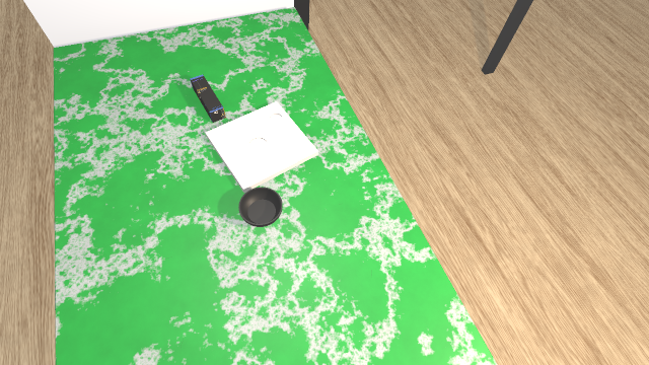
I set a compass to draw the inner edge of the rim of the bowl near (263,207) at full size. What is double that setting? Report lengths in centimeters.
8
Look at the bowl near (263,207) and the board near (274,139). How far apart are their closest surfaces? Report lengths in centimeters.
2
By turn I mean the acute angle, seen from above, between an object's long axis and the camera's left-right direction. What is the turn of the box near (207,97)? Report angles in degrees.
59
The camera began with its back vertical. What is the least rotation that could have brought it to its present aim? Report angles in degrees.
57
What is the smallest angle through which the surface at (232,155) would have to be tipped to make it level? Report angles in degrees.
0
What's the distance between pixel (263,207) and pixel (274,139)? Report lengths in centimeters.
17
